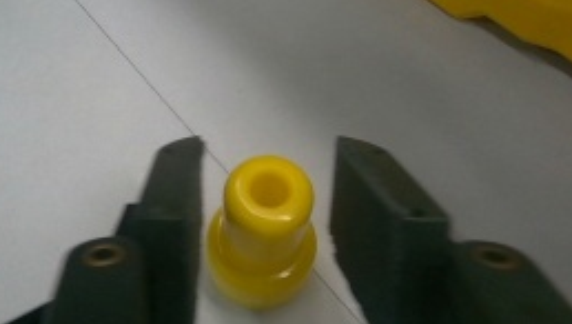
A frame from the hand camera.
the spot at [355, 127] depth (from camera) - 15.2 centimeters
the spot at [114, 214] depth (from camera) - 12.8 centimeters
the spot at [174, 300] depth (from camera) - 7.1 centimeters
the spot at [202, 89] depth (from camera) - 15.4 centimeters
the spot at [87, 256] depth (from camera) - 6.4 centimeters
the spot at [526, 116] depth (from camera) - 16.0 centimeters
